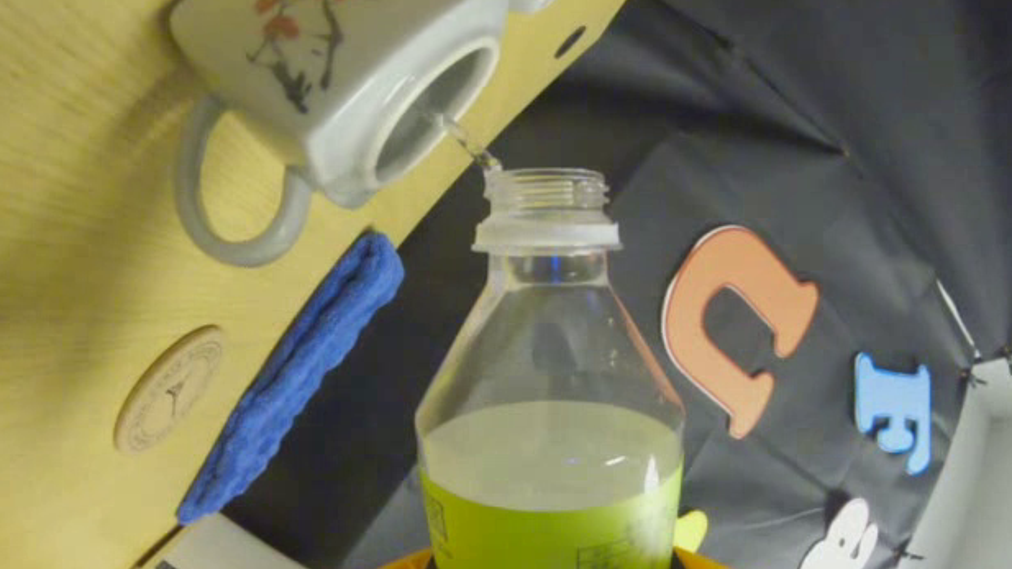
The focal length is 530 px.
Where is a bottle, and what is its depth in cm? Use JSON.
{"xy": [550, 418], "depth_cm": 9.9}
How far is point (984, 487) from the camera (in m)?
1.98
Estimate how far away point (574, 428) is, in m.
0.10
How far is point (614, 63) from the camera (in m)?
0.82
